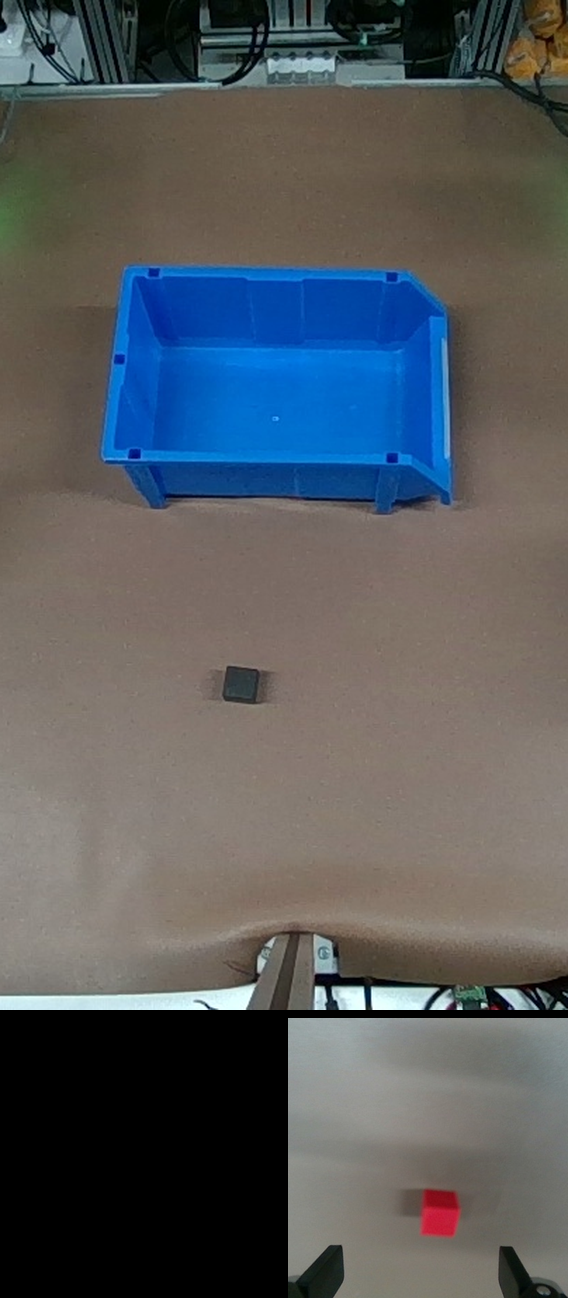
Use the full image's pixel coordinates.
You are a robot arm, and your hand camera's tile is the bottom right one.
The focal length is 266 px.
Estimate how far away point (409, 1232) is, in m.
0.305
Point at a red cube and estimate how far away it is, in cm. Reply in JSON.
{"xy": [439, 1213], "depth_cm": 25.7}
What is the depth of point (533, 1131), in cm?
26.1
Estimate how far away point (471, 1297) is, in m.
0.359
